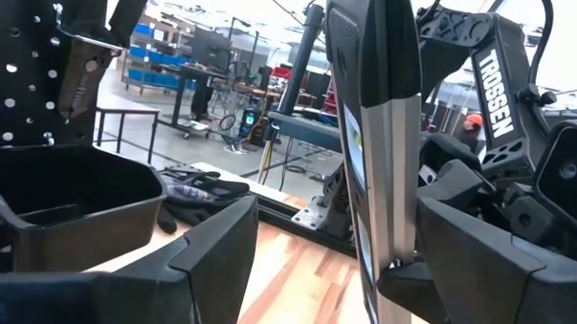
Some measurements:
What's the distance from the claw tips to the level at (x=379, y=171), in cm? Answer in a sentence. The level at (x=379, y=171) is 2.0 centimetres away.
